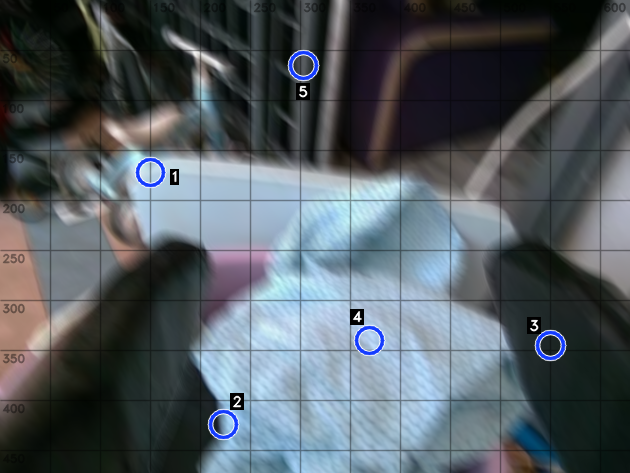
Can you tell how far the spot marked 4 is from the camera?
~28.7 centimeters
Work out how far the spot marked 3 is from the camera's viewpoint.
~7.8 centimeters
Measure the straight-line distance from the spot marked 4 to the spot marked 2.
~12.1 centimeters
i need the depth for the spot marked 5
~113.6 centimeters
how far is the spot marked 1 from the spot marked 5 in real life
~82.7 centimeters
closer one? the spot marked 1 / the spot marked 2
The spot marked 2
